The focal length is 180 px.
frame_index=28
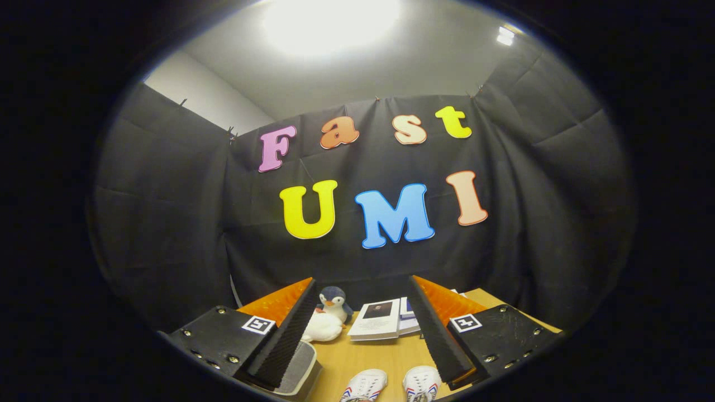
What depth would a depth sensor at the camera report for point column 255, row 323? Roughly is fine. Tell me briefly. Roughly 6 cm from the viewpoint.
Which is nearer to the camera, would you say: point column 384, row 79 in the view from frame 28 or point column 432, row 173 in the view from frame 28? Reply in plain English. Point column 432, row 173 in the view from frame 28, it seems.
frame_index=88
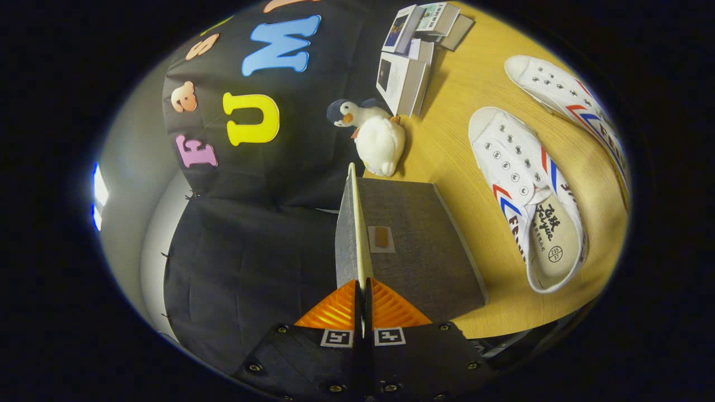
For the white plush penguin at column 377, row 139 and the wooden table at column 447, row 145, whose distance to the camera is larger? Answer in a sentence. The white plush penguin is the farther one.
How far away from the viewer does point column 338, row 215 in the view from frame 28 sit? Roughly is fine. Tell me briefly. Close to 94 cm.
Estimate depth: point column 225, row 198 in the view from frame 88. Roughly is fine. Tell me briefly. Roughly 104 cm.
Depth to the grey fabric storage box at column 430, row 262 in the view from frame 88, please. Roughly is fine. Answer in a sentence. The depth is 20 cm.
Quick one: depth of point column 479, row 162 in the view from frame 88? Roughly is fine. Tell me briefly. Roughly 18 cm from the viewpoint.
